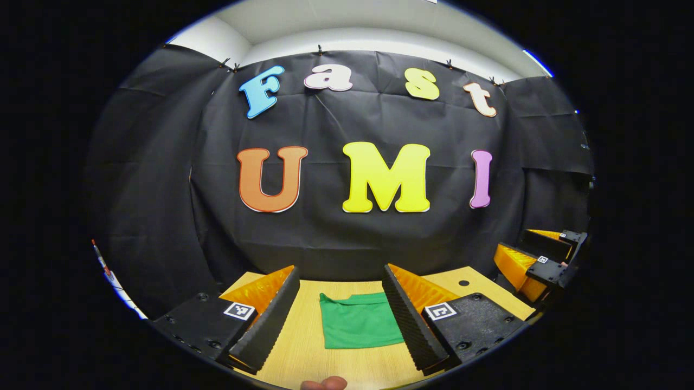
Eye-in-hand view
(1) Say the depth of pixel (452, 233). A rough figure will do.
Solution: 60 centimeters
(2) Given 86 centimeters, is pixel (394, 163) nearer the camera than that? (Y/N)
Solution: Y
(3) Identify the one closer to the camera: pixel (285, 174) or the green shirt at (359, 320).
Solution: The green shirt at (359, 320)
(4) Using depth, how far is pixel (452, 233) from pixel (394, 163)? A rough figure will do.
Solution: 40 centimeters
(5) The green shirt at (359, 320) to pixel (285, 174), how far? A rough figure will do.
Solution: 62 centimeters
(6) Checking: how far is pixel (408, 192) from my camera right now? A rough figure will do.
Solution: 60 centimeters
